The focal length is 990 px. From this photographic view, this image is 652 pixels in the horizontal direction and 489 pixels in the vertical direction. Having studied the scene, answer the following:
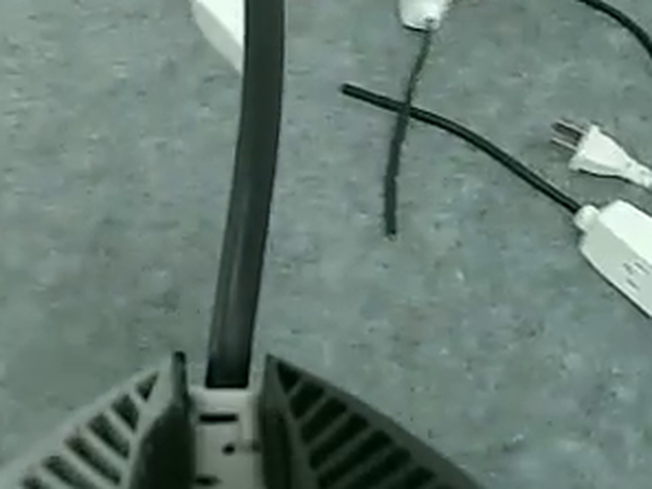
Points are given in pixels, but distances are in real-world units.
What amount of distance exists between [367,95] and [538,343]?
0.417 ft

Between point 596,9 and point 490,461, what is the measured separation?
22.8 cm

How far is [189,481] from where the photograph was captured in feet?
0.43

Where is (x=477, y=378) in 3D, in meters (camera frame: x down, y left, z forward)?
(0.050, -0.056, 0.373)

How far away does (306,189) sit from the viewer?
1.326 feet

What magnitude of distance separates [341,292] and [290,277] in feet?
0.07

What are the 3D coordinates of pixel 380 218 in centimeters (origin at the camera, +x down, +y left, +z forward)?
(-1.1, -2.2, 40.1)

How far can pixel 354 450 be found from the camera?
110 mm

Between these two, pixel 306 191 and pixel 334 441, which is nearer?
pixel 334 441

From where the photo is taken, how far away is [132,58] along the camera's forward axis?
429 mm

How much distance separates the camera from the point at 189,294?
37.6 cm

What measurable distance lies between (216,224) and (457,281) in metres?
0.10

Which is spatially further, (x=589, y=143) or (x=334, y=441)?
(x=589, y=143)

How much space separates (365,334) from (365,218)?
0.167ft

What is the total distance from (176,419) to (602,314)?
0.974 feet

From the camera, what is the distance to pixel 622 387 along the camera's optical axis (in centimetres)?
37.9

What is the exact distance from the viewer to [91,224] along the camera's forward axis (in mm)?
388

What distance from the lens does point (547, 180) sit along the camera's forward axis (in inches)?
16.42

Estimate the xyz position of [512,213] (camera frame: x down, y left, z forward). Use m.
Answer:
(-0.013, -0.076, 0.408)

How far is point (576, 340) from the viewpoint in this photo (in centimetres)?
38.5
